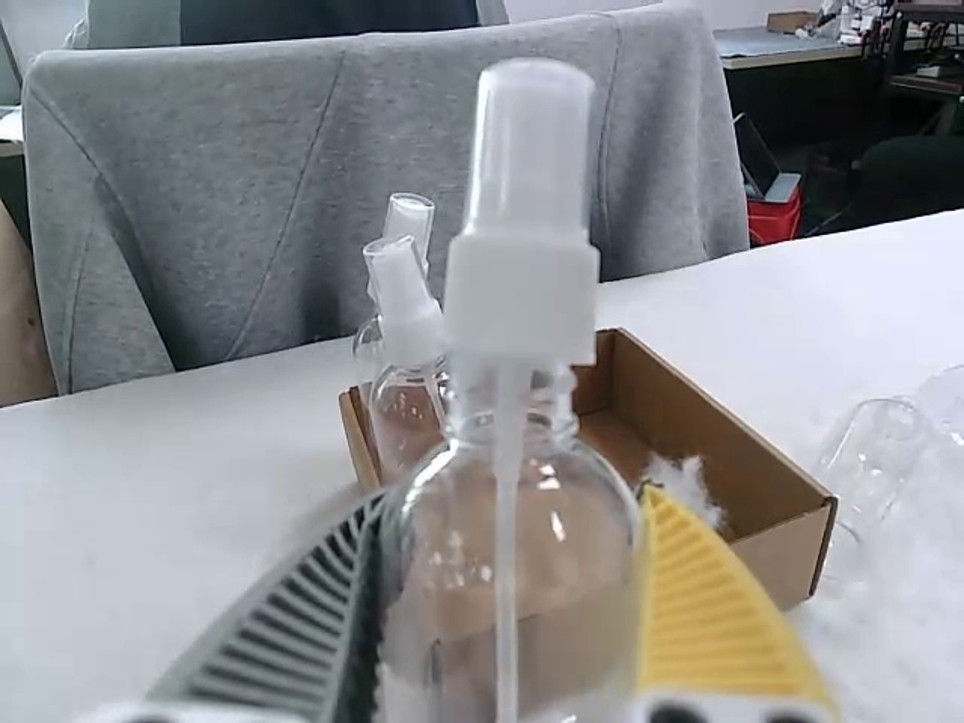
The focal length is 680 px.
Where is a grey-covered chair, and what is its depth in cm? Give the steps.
Position in the image: (303, 198)
Edges: (32, 227), (729, 111)
Size in pixels = √((729 − 32)² + (227 − 111)²) = 707 px
Physical size ≈ 50.9 cm
Depth = focal length × physical size / size in pixels = 680 × 50.9 / 707 = 49.0 cm
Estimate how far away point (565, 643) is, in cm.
10.1
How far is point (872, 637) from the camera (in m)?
0.248
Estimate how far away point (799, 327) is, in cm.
43.7
